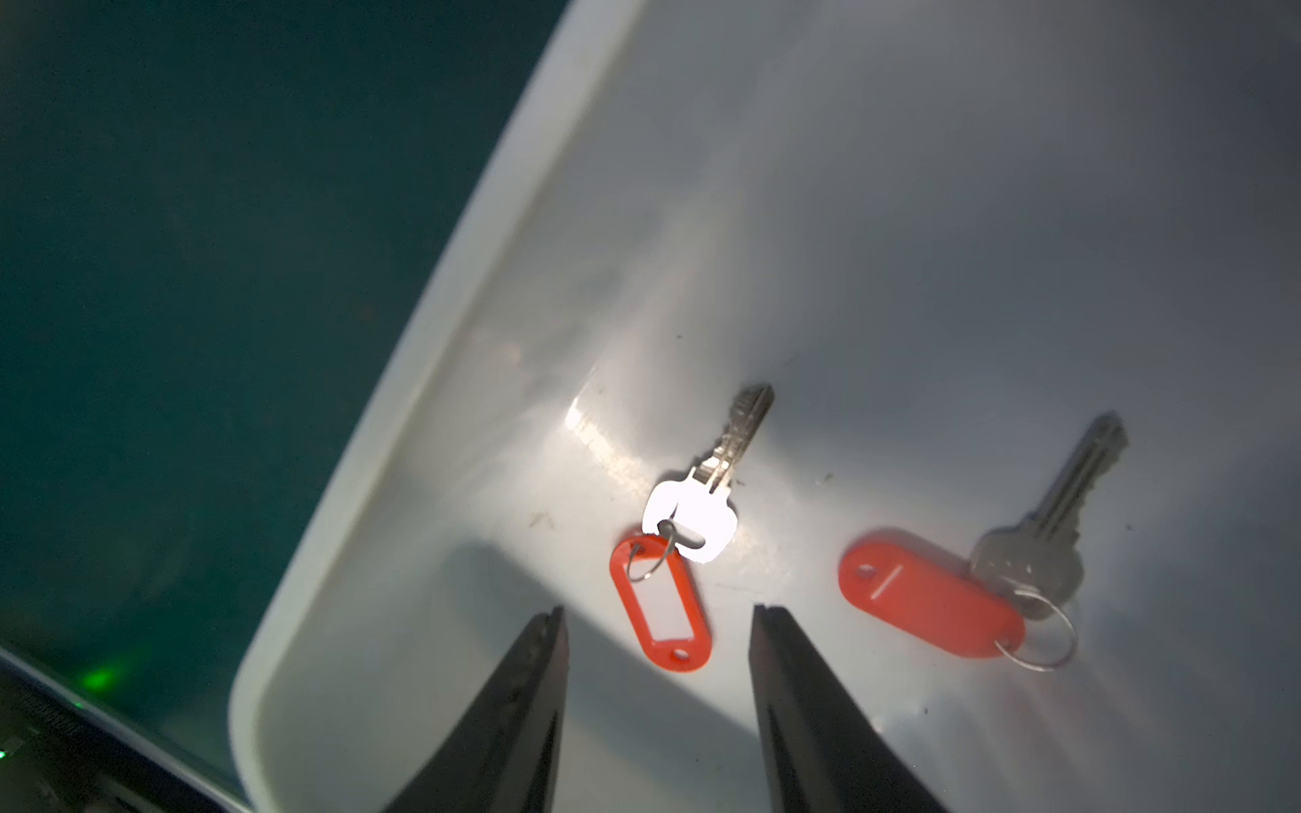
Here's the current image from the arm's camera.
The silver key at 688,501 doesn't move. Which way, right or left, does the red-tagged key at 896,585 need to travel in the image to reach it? Left
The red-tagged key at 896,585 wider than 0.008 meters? Yes
